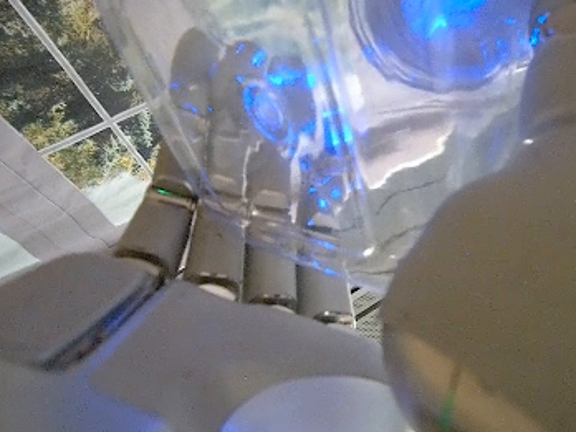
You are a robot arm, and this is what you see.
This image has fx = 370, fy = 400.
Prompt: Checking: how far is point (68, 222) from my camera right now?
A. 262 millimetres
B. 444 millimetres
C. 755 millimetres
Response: C

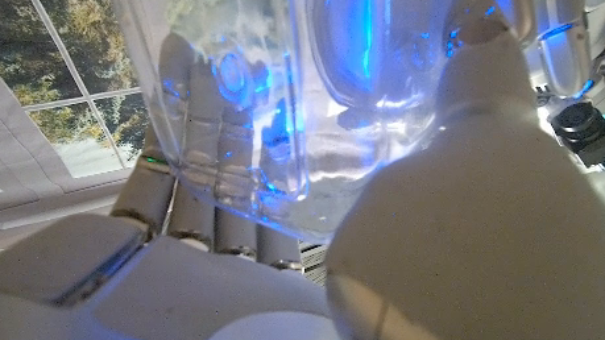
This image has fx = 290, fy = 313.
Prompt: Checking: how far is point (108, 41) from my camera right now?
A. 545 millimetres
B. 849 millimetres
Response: A

